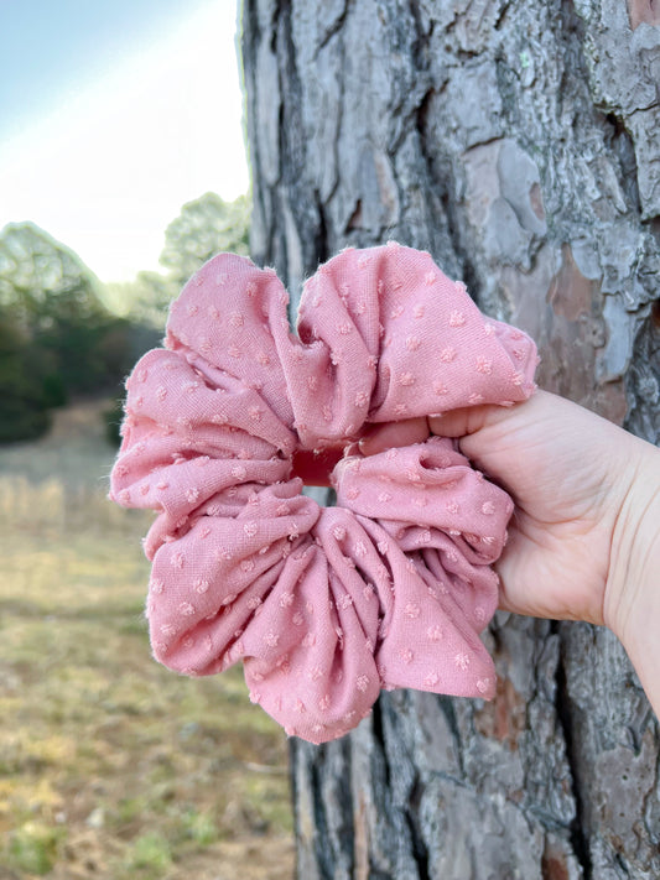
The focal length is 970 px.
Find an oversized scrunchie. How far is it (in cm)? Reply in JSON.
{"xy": [279, 537], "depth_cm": 32.8}
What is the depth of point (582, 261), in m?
0.37
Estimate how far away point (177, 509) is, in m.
0.32
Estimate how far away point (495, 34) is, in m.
0.37
